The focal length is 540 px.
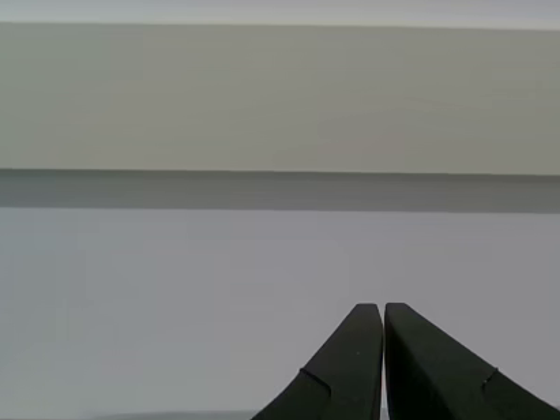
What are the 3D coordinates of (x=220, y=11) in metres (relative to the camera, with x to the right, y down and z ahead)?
(-0.050, -0.167, 0.465)

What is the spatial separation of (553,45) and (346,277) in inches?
11.42

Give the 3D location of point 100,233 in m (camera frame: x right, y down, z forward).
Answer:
(-0.183, 0.025, 0.564)

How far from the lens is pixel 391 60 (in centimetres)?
43.8

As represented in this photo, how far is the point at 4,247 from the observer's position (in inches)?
22.63

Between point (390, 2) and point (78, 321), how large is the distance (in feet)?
1.489

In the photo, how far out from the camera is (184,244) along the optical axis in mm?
562

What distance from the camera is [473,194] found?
1.703 feet

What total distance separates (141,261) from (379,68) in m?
0.311

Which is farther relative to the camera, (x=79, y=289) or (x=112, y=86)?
(x=79, y=289)

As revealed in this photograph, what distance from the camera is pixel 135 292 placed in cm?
58.2

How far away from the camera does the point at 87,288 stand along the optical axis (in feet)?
1.916

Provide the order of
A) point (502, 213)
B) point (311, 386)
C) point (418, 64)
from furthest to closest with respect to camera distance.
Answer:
point (502, 213)
point (418, 64)
point (311, 386)

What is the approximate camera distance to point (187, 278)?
1.882ft

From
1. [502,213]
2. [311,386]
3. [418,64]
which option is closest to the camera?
[311,386]

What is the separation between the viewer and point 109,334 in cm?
60.0

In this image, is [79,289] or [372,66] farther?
[79,289]

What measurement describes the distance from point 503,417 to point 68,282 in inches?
22.94

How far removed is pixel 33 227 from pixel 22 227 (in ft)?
0.036

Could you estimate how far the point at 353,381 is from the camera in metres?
0.069

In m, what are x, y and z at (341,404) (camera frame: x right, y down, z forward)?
(0.007, 0.023, 0.062)

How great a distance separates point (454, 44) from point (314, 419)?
1.397 feet

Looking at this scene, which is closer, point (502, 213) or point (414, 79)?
point (414, 79)
